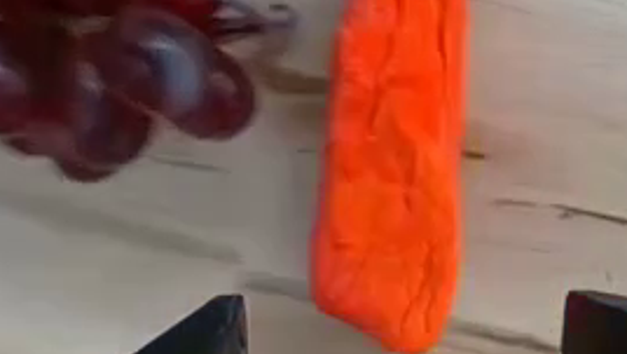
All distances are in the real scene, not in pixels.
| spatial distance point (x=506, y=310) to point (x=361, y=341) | 35 mm |
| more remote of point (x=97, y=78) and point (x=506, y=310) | point (x=506, y=310) |
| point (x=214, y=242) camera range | 178 mm |
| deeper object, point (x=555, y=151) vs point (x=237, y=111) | point (x=555, y=151) |
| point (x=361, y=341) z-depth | 180 mm |
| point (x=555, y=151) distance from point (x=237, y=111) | 69 mm |
